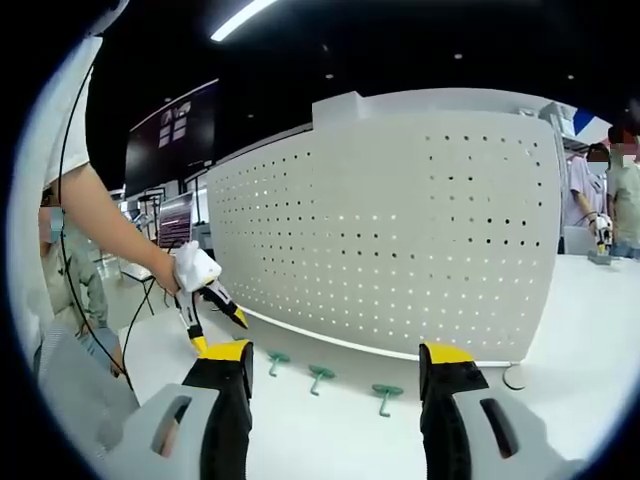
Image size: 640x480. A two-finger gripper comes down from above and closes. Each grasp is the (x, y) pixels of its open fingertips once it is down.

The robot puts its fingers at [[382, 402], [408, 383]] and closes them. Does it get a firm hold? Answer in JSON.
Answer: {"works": false, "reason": "slips"}

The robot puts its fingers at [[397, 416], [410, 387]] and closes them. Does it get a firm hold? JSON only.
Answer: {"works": false, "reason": "slips"}

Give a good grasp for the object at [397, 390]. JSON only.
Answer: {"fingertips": [[367, 401], [397, 382]]}

